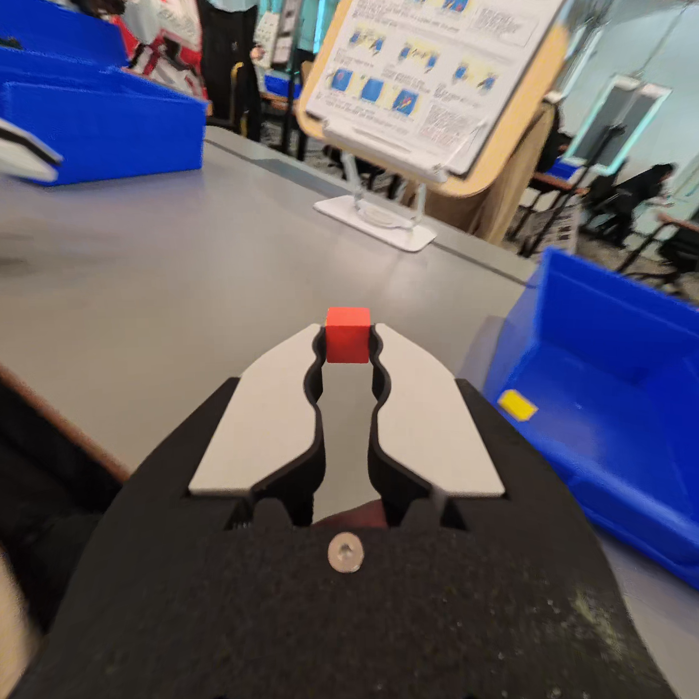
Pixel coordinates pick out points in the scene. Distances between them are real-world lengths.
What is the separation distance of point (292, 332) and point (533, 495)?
0.810 ft

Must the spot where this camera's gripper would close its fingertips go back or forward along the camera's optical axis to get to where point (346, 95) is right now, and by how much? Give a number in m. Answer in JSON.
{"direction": "forward", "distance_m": 0.312}

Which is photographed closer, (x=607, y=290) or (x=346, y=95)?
(x=607, y=290)

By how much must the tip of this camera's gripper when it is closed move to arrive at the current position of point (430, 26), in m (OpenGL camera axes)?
(0.116, 0.451, -0.274)

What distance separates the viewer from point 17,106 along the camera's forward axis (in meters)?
0.31

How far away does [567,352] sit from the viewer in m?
0.40

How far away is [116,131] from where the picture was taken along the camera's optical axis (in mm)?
400

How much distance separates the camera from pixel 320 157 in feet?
13.37

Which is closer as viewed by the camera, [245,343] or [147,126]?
[245,343]

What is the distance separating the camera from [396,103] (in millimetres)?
435

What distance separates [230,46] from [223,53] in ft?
0.14

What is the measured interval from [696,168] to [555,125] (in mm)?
5148

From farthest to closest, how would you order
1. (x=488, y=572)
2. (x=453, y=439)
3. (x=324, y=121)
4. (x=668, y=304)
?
(x=324, y=121)
(x=668, y=304)
(x=453, y=439)
(x=488, y=572)

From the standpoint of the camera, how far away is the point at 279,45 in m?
1.12

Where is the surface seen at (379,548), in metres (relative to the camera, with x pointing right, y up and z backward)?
(0.005, -0.034, -0.050)

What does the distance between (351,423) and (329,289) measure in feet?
0.62

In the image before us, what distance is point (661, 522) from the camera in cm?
16.9

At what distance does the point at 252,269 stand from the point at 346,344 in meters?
0.26

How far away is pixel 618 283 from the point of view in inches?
13.96

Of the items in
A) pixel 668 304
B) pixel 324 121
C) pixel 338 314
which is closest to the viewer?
pixel 338 314

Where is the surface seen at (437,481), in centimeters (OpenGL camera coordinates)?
(1.9, -2.9, -6.4)

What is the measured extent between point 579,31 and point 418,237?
6.54 m

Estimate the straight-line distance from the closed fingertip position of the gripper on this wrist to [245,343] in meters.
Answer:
0.15

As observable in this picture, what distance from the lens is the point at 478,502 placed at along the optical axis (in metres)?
0.06

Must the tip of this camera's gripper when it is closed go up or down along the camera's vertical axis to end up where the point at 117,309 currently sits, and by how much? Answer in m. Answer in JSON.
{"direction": "up", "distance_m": 0.024}

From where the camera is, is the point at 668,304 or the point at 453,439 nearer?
the point at 453,439

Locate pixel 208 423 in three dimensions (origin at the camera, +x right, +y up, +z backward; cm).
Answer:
(-3.7, -2.0, -7.8)
